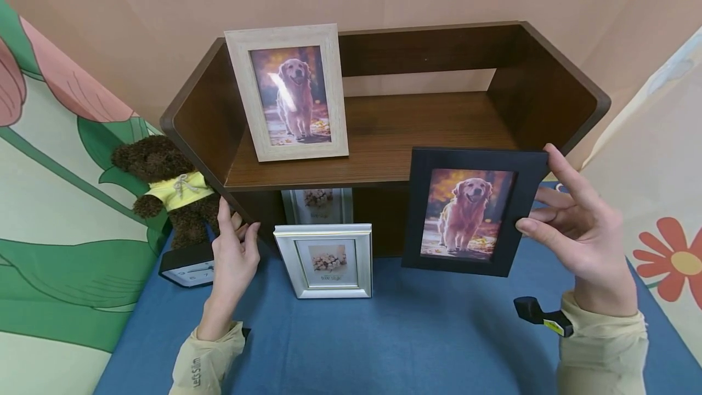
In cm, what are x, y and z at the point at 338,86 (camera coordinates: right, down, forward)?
(-2.0, -14.1, 29.7)

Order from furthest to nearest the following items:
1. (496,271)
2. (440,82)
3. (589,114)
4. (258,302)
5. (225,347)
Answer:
(258,302) > (440,82) > (225,347) > (496,271) > (589,114)

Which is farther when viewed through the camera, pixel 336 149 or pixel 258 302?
pixel 258 302

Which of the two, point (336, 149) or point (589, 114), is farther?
point (336, 149)

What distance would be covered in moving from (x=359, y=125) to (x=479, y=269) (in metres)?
0.267

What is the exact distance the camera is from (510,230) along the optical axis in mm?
264

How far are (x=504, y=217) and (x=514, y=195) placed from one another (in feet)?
0.096

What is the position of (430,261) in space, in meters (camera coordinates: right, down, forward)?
(0.087, 0.083, 0.304)

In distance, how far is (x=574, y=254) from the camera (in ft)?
0.774

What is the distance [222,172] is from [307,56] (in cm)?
18.4

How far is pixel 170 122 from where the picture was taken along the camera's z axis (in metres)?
0.241

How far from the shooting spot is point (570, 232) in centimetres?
27.3

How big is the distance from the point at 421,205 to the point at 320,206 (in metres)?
0.323

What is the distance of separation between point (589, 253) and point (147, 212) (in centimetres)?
70.9

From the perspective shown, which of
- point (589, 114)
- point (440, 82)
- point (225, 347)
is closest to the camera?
point (589, 114)

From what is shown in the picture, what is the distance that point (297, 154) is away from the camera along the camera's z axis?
33.3cm

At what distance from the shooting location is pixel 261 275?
1.823 ft

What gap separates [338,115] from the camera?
0.312 metres

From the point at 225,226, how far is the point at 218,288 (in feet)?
0.316

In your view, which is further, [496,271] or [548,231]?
[496,271]

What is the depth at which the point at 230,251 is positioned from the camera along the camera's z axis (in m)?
0.367

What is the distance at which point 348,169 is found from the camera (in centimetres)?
33.5

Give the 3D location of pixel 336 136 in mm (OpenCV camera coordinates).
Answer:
(-24, -84, 324)
